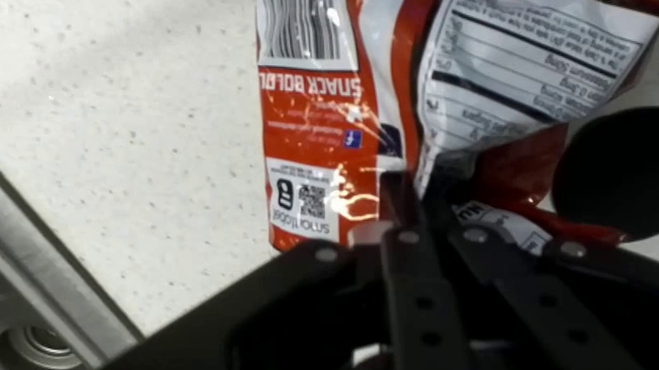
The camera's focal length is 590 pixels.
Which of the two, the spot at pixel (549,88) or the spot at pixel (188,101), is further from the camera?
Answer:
the spot at pixel (188,101)
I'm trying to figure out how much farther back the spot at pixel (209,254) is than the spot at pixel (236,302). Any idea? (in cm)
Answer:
22.0 cm
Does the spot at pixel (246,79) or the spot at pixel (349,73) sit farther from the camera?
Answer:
the spot at pixel (246,79)
